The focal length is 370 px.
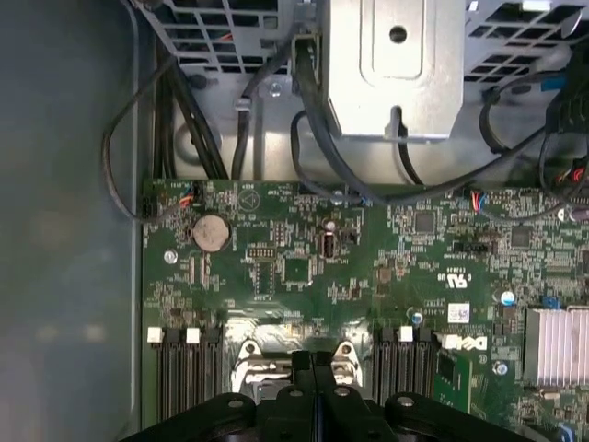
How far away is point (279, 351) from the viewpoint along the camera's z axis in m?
0.211

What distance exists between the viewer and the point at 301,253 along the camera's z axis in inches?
8.28

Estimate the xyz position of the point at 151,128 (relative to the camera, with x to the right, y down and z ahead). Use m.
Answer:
(-0.085, -0.058, 0.218)

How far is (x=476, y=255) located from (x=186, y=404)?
7.46 inches

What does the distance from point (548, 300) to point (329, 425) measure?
17.3 cm

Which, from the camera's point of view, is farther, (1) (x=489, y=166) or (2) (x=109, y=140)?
(1) (x=489, y=166)

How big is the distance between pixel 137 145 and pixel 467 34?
0.569ft

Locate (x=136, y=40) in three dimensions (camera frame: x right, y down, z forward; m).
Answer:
(-0.084, -0.100, 0.196)

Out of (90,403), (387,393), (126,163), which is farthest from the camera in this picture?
(387,393)

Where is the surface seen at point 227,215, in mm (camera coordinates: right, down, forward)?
(-37, -6, 209)

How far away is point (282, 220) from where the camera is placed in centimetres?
21.0

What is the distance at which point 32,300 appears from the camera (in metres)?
0.117

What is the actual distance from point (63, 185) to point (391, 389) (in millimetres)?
196

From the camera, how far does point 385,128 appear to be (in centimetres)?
12.9

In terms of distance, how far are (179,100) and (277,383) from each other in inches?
6.73

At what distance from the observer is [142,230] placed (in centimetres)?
20.8

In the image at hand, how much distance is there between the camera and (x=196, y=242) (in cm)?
20.3

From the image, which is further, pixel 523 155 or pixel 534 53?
pixel 523 155

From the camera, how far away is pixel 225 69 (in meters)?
0.206

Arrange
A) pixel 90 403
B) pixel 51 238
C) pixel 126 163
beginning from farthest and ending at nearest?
pixel 126 163 → pixel 90 403 → pixel 51 238

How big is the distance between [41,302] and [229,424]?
7.7cm

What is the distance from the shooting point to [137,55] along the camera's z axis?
0.197 metres

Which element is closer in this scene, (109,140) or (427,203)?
(109,140)
